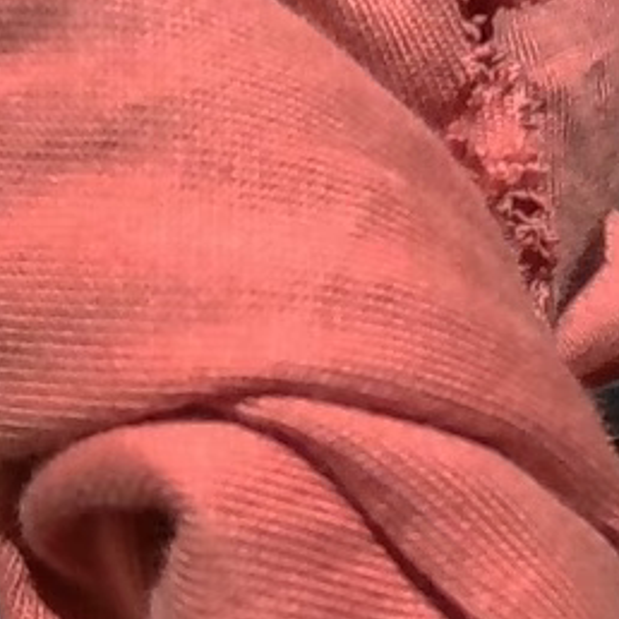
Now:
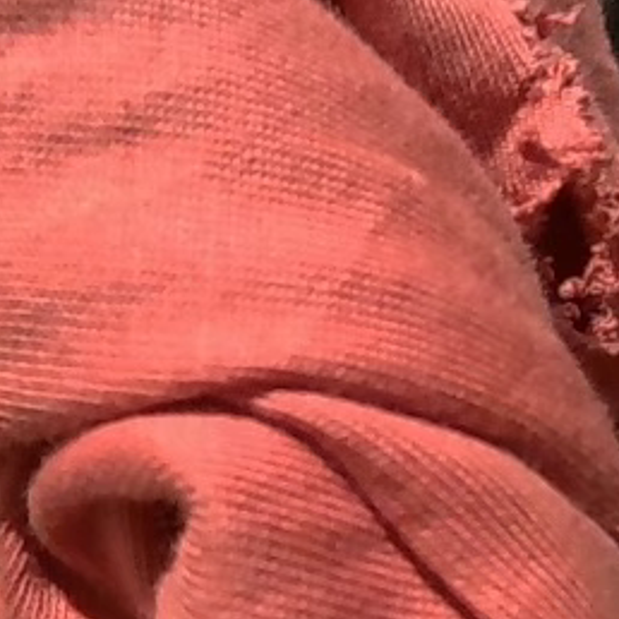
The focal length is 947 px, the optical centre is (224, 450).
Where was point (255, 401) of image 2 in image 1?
moved
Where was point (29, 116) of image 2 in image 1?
moved
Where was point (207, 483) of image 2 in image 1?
moved
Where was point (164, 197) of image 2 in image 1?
moved
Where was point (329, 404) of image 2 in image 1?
moved
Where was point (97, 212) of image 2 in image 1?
moved
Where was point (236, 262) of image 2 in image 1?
moved
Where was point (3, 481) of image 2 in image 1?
on the gripper
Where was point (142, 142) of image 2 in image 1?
moved
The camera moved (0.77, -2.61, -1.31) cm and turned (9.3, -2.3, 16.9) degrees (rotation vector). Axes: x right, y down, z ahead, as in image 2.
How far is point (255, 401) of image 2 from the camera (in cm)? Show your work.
In image 1: it moved, so can't triangulate
Depth ≈ 6.2 cm
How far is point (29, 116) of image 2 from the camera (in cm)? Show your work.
In image 1: it moved, so can't triangulate
Depth ≈ 6.6 cm
